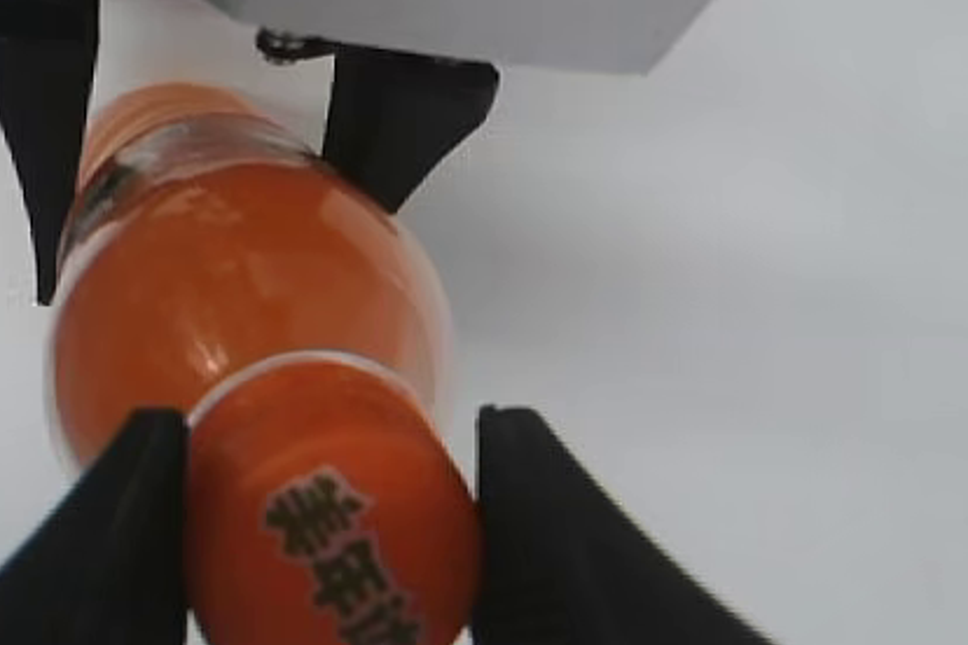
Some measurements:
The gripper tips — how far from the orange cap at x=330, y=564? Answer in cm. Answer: The distance from the fingertips to the orange cap at x=330, y=564 is 1.2 cm.
